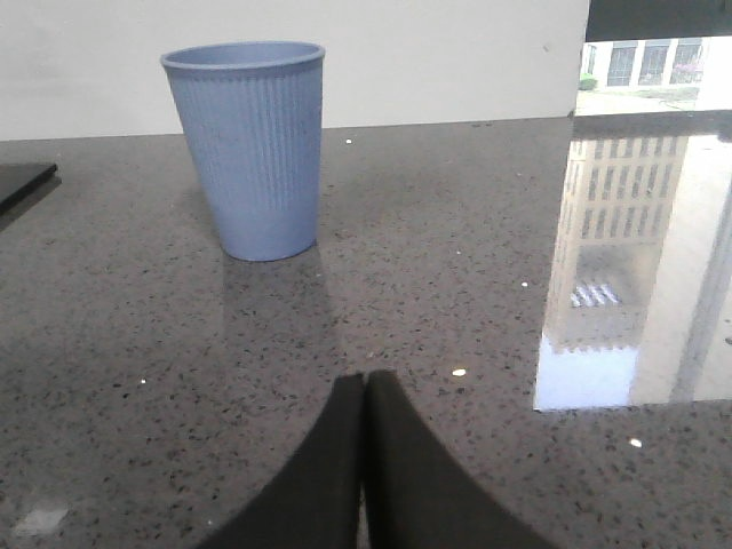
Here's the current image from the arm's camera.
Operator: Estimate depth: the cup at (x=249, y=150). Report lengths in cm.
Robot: About 27.7 cm
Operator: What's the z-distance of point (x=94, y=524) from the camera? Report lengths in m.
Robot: About 0.172 m
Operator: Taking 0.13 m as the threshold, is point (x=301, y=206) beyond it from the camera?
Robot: Yes
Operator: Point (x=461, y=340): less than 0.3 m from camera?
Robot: Yes
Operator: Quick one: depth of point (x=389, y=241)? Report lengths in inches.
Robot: About 13.2 in
